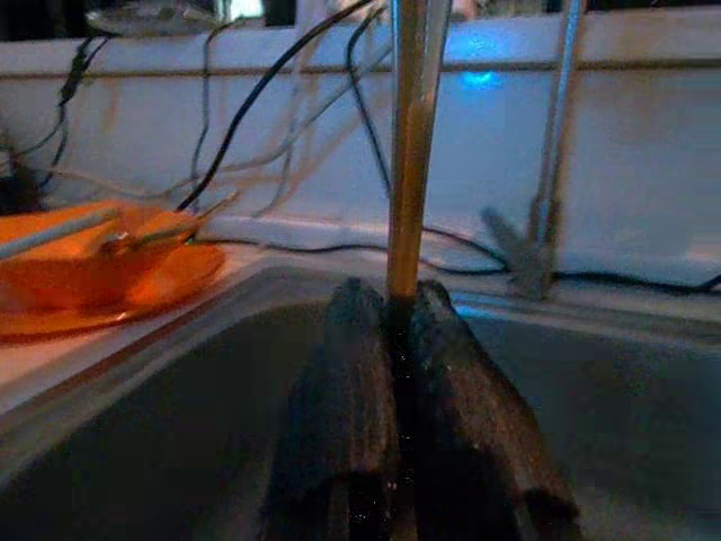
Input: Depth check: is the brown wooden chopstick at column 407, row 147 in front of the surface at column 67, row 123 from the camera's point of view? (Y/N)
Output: Y.
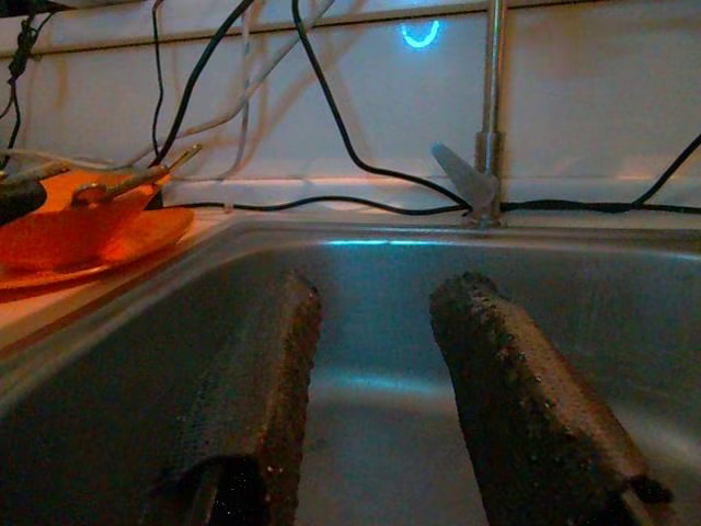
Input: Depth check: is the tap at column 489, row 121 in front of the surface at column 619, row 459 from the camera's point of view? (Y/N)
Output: N.
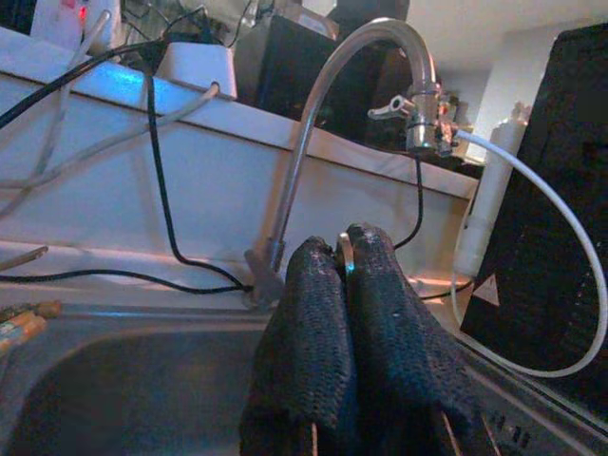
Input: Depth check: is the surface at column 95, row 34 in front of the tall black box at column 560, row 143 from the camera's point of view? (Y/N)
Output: Y.
